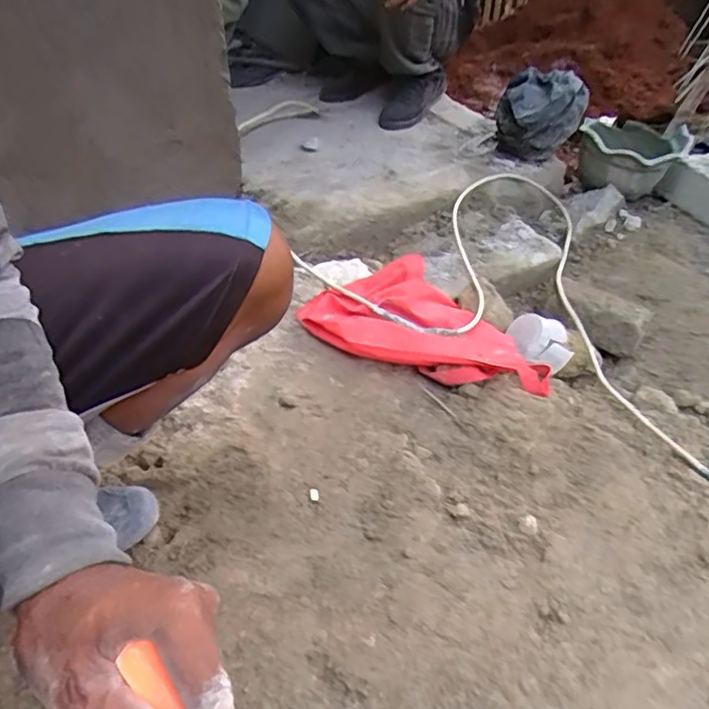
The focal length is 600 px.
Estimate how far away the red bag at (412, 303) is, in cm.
102.3
